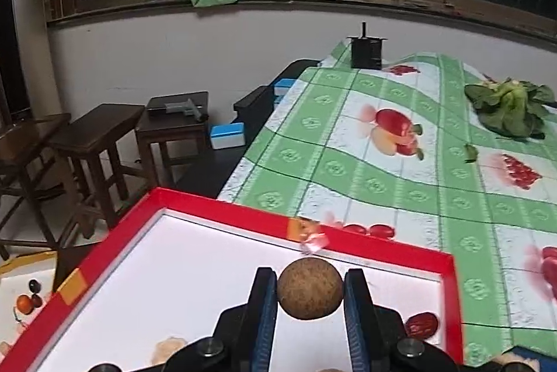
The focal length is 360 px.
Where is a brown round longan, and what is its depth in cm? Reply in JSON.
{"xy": [310, 290], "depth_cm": 11.0}
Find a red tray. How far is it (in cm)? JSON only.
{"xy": [452, 299], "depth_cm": 23.4}
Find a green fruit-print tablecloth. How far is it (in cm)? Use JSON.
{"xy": [478, 211], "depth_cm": 36.1}
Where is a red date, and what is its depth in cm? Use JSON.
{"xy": [423, 325], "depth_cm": 21.8}
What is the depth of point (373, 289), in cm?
26.4
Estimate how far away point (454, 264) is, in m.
0.253
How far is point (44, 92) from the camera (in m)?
1.359
